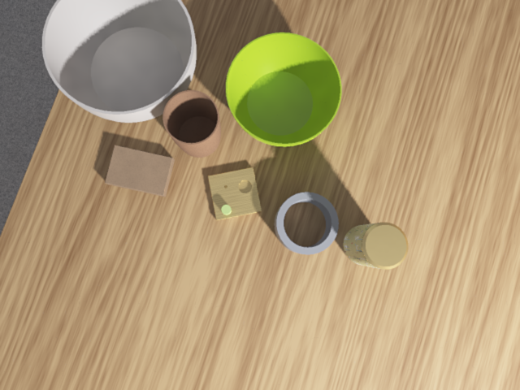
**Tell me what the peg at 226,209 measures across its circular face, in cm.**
1.5

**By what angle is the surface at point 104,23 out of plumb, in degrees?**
25

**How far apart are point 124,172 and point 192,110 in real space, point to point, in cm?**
14.9

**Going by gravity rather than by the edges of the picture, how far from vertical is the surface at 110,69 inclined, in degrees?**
90

